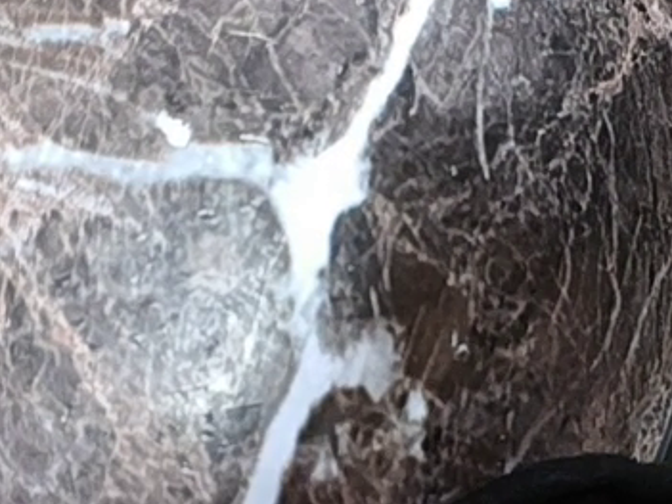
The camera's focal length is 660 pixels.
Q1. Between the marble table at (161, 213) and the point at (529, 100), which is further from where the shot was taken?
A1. the point at (529, 100)

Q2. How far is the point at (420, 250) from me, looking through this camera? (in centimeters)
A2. 10.6 cm

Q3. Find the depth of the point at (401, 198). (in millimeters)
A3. 104 mm

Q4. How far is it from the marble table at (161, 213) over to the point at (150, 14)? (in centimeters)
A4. 2.7 cm

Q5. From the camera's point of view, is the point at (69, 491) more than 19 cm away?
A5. no

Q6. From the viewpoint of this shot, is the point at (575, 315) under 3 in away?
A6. no

